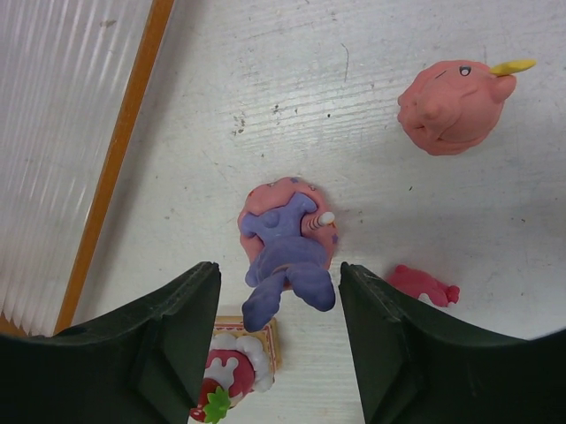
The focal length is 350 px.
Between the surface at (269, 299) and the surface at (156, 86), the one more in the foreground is the surface at (269, 299).
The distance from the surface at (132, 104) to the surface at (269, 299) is 0.15m.
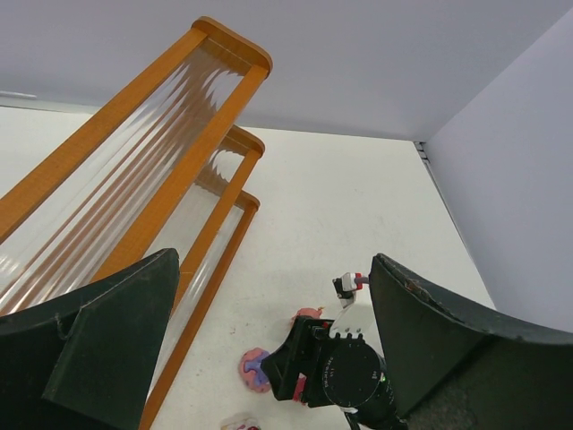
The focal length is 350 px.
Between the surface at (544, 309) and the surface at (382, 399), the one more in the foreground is the surface at (382, 399).
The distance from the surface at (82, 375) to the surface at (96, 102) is 0.72m.
